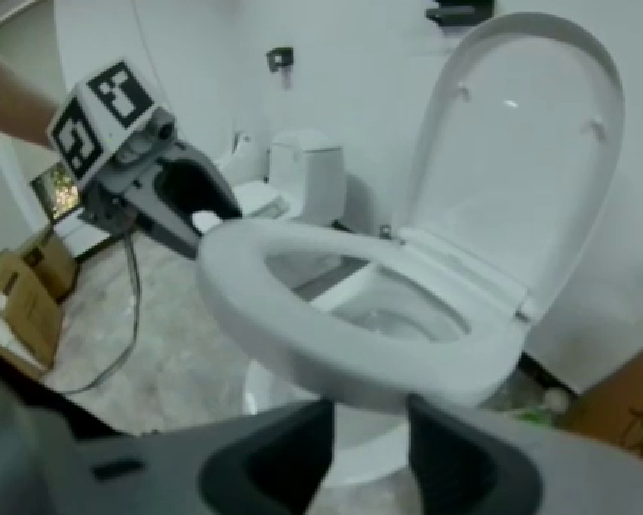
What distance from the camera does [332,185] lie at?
0.918 meters

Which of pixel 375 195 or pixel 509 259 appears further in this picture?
pixel 375 195

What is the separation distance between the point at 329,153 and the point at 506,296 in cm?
75.9

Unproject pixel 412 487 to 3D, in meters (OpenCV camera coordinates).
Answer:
(0.236, 0.673, 0.430)

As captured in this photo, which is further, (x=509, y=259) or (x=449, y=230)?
(x=449, y=230)

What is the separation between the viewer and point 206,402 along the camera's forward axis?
0.746 meters

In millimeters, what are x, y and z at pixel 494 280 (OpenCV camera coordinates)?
(339, 37, 367)

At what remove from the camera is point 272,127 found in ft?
5.837

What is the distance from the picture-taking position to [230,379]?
0.809 m

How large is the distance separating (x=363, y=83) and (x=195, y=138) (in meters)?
1.803

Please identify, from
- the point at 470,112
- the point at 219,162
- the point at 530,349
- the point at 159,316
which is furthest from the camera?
the point at 219,162

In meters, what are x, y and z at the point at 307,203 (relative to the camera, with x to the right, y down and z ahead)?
(-0.058, -0.212, 0.898)

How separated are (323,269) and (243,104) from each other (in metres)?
1.897

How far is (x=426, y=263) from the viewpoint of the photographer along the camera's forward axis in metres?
0.484

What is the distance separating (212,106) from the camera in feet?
6.236

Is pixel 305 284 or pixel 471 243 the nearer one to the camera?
pixel 471 243

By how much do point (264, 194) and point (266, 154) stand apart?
97.2cm

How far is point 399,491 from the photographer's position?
1.422 ft

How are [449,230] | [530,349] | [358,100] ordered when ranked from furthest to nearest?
[358,100]
[530,349]
[449,230]

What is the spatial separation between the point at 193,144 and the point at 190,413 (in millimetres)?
2172

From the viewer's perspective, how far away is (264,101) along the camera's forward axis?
170.7 centimetres

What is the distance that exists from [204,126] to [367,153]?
179.3 cm

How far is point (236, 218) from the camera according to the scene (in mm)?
261
